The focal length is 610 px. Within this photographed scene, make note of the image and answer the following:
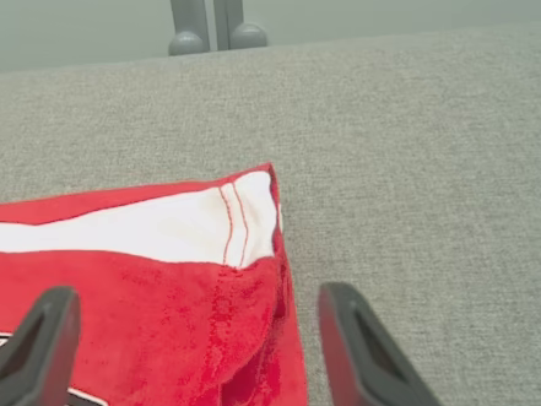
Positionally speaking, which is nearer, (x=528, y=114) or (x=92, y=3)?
(x=528, y=114)

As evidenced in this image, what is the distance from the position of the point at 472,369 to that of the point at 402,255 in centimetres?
5.0

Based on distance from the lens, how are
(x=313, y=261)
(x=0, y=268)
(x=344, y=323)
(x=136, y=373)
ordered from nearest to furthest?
1. (x=344, y=323)
2. (x=136, y=373)
3. (x=0, y=268)
4. (x=313, y=261)

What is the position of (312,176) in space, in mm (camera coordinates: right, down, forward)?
(17, -11, 264)

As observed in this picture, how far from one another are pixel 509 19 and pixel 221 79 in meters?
0.466

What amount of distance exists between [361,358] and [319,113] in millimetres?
226

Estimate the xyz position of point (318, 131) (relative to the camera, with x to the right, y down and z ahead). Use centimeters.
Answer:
(2.1, -3.2, 29.2)

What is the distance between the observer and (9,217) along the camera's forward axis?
221 mm

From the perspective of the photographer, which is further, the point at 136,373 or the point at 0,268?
the point at 0,268

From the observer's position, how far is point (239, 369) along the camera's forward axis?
16.7cm

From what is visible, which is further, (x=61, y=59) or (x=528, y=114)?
(x=61, y=59)

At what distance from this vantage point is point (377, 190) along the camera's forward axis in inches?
10.06

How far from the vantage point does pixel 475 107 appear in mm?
305

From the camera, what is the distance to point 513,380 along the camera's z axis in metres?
0.189

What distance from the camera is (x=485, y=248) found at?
0.756 ft

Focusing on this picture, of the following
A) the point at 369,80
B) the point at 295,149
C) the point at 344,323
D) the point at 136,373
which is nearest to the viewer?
the point at 344,323

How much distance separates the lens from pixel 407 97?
31.6 centimetres

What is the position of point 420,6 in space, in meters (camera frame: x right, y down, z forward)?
(0.156, -0.207, 0.691)

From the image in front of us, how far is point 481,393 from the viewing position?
185mm

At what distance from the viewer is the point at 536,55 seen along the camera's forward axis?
0.351 metres

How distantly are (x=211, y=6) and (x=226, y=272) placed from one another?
55.6cm

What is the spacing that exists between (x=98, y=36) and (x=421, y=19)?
0.353m

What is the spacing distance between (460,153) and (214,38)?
48.4 centimetres
